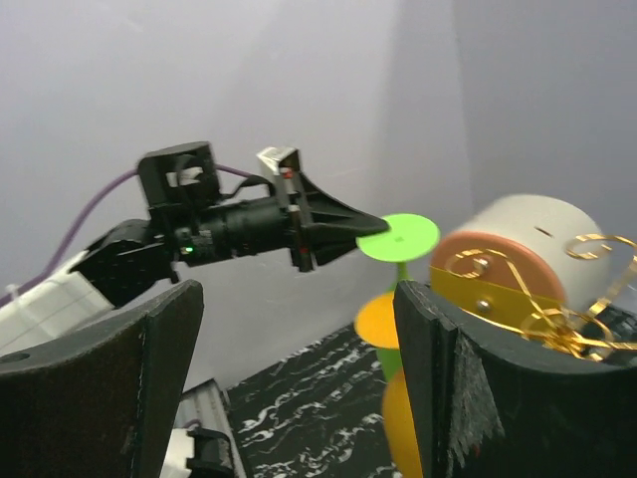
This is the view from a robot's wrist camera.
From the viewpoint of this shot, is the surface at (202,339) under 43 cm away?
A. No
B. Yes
A
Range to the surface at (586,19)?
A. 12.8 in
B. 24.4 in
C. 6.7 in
B
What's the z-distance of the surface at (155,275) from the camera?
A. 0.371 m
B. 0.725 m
A
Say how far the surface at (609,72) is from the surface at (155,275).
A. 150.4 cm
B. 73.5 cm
B
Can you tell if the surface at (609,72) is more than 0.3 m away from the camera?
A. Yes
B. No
A
